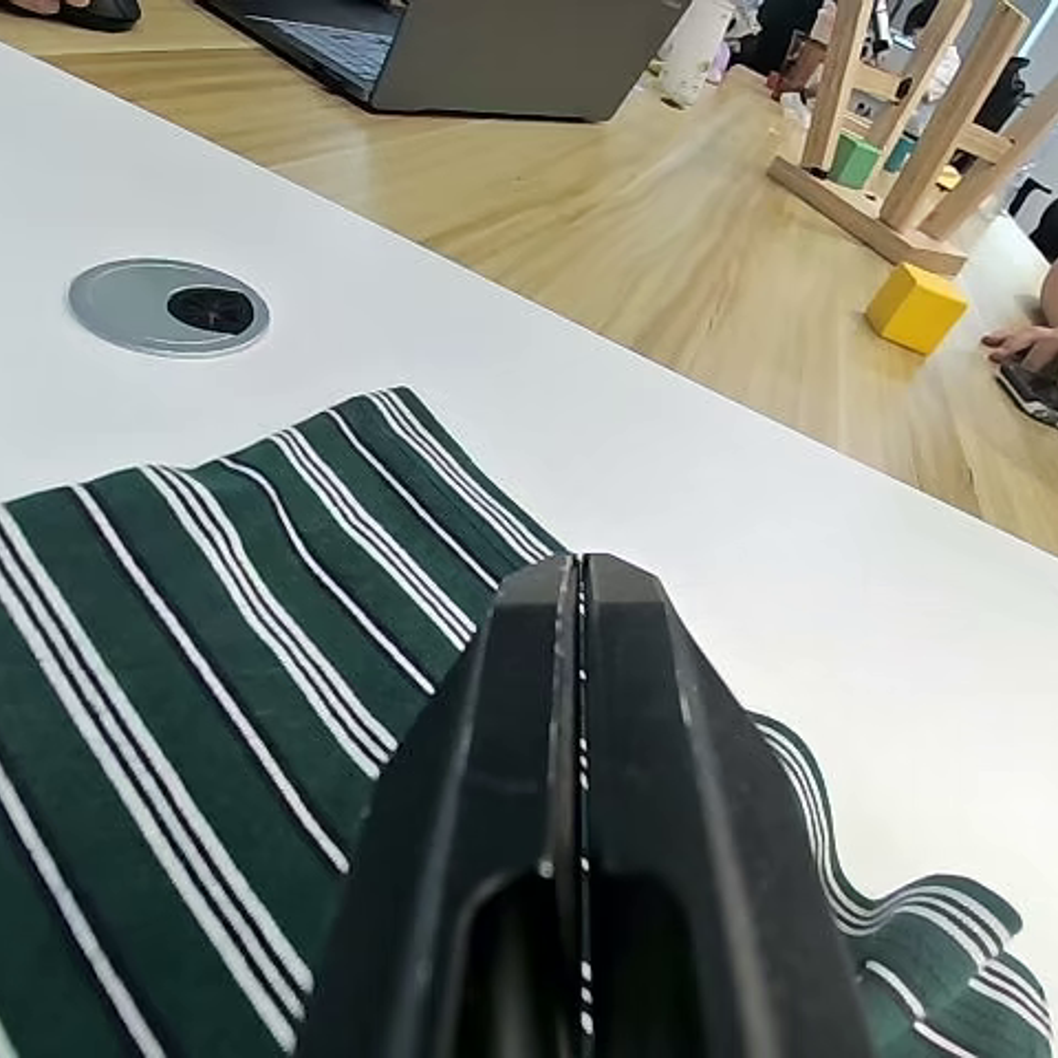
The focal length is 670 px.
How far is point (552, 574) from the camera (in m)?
0.085
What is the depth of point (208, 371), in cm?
21.8
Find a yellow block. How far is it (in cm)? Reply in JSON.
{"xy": [920, 307], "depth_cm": 51.0}
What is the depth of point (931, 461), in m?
0.390
